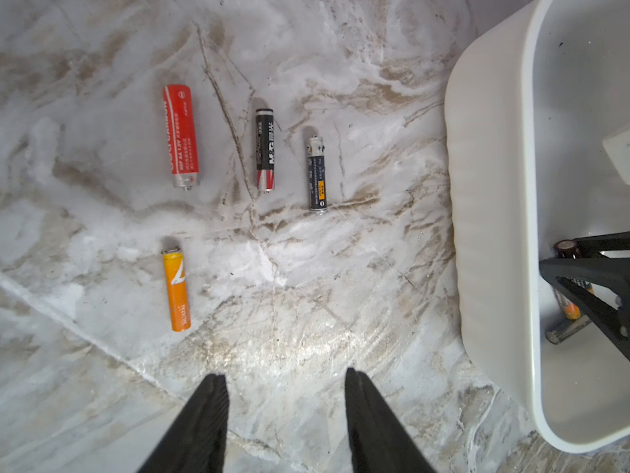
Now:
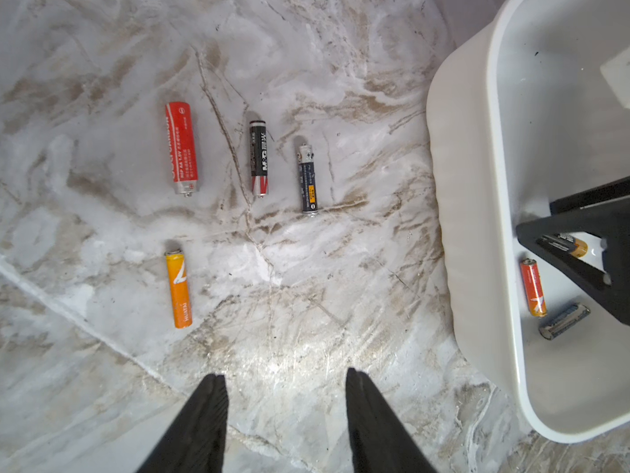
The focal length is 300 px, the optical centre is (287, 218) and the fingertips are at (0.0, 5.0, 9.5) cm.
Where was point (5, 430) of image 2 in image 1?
out of view
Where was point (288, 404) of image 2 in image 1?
[290, 408]
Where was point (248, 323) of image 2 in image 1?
[250, 325]
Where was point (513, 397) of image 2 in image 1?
[524, 405]
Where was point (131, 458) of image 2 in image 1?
[125, 464]
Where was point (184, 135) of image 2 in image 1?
[184, 122]
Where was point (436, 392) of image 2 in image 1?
[440, 395]
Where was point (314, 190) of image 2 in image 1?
[323, 186]
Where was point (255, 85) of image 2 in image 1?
[262, 68]
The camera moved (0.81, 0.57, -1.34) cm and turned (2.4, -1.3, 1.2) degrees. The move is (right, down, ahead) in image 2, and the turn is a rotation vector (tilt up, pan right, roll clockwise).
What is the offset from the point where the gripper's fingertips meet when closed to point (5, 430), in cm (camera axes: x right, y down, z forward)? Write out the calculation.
Same point in image 1: out of view, so can't triangulate
Estimated depth ≈ 17.1 cm
Right of the camera ≈ -16.2 cm
Down from the camera ≈ 11.4 cm
From the fingertips = (right, down, depth) - fingertips = (-16.2, 11.4, 17.1) - (0.0, 5.0, 9.5) = (-16.2, 6.4, 7.6) cm
Between the fingers? no
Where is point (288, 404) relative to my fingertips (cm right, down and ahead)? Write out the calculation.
Same point in image 1: (290, 408)
Lens distortion: small
Without the rotation = (290, 408) rotated by (-2.4, 1.3, -1.2) degrees = (301, 426)
Parallax in y = 426 - 404 = 22 px
Pixels from centre = 426 - 218 = 208 px
Depth = (focal length * move down - pixels from centre * move ahead) / parallax = (300 * 0.57 - 208 * (-1.34)) / 22 = (171 - (-278.72)) / 22 = 449.72 / 22 = 20.4 cm
Right of the camera ≈ 0.1 cm
Down from the camera ≈ 11.8 cm
From the fingertips = (right, down, depth) - fingertips = (0.1, 11.8, 20.4) - (0.0, 5.0, 9.5) = (0.1, 6.8, 10.9) cm
Between the fingers? no
